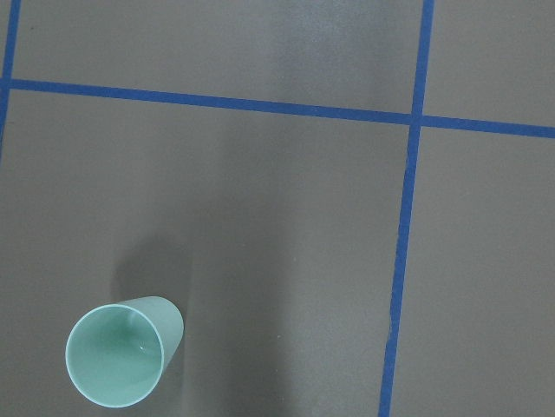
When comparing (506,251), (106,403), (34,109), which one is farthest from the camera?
(34,109)

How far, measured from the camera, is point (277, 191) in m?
0.380

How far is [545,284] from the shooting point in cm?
36.7

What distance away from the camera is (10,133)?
39.5cm

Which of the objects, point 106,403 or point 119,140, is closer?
point 106,403

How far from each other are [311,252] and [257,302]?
71 mm

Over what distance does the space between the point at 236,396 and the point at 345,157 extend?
24.9cm

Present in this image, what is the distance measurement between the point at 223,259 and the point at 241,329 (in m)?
0.069

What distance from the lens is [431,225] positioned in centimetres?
37.3

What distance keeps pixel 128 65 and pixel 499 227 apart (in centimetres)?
38.4

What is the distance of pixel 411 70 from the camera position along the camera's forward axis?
374mm

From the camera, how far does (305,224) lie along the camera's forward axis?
37.9cm

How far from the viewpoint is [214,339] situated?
1.254 feet

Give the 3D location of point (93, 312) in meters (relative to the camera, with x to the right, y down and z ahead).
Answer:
(-0.141, 0.080, 0.305)

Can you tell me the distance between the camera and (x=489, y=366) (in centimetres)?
36.9

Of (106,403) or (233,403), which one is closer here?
(106,403)

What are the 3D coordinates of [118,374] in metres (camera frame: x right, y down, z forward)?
(-0.136, 0.143, 0.340)

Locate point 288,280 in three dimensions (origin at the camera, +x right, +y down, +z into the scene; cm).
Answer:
(1.0, 6.9, 37.9)

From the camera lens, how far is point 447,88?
37.3cm

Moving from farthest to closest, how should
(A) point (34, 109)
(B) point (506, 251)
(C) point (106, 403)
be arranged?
1. (A) point (34, 109)
2. (B) point (506, 251)
3. (C) point (106, 403)

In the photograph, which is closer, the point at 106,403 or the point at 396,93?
the point at 106,403

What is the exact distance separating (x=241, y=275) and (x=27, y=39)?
0.315m

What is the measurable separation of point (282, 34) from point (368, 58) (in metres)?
0.085
